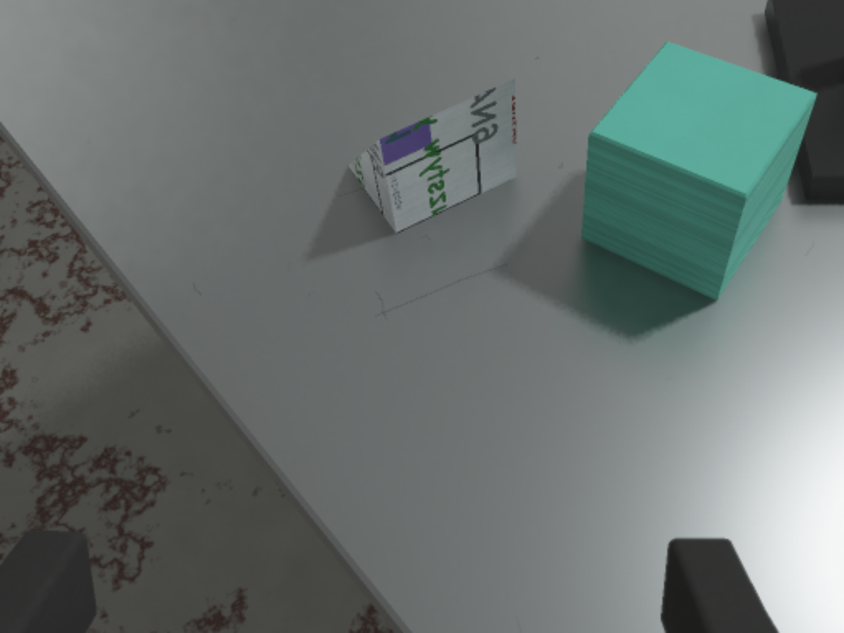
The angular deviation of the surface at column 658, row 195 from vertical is 0°.
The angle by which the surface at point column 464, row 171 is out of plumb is 0°.
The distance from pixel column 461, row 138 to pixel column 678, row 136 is 0.09 m.
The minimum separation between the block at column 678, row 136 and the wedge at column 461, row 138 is 0.04 m.
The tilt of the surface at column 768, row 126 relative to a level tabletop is 0°.
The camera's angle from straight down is 36°.
